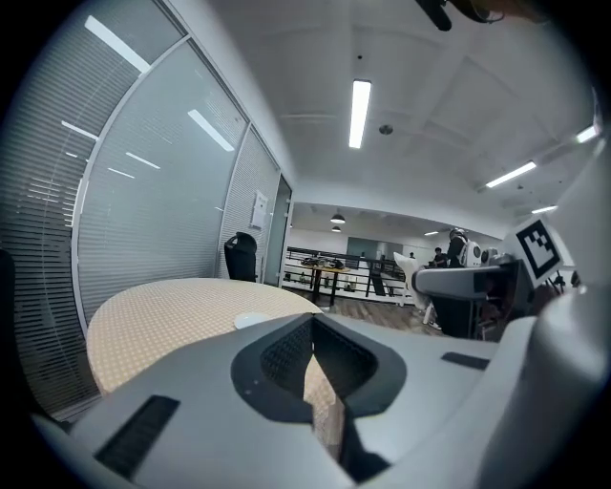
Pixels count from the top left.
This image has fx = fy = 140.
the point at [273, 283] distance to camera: 3047 mm
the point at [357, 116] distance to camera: 1441 mm
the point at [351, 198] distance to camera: 3091 mm
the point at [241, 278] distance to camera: 1134 mm
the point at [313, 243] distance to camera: 4874 mm
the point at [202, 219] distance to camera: 1013 mm
